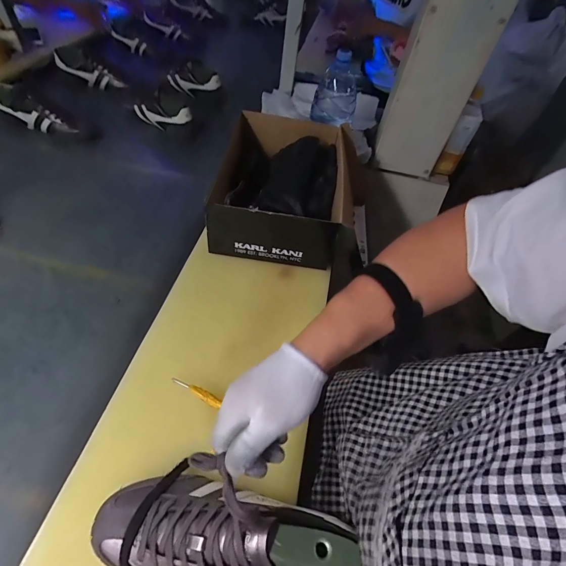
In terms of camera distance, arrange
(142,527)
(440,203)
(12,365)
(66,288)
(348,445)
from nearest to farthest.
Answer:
1. (142,527)
2. (348,445)
3. (12,365)
4. (66,288)
5. (440,203)

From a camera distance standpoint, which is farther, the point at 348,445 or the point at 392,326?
the point at 348,445

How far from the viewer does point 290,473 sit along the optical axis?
1.333 feet

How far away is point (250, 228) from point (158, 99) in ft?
2.31

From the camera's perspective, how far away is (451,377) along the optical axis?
16.37 inches

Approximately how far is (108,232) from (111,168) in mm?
191

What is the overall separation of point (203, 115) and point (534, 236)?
1.24 m

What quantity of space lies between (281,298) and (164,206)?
38.5cm

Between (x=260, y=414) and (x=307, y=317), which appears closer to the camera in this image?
(x=260, y=414)

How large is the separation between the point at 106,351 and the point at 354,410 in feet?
1.33

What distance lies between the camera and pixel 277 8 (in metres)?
2.04

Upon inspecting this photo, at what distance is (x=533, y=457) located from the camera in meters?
0.20

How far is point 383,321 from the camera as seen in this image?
0.33 metres

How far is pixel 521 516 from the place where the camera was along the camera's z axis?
0.19 meters

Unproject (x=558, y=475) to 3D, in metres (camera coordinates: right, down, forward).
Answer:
(0.150, 0.105, 0.182)

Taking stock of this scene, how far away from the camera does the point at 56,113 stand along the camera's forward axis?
3.130 feet

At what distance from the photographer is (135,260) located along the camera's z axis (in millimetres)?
712

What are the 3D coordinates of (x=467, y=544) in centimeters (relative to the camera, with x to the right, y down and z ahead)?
(11.6, 16.4, 21.1)

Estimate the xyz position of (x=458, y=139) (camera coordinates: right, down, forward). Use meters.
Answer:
(0.486, -0.397, 0.928)

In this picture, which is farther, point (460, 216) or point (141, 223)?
point (141, 223)

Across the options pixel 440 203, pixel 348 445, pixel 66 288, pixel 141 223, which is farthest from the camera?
pixel 440 203

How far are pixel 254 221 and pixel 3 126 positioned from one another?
88.1cm

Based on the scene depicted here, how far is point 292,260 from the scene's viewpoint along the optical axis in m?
0.63
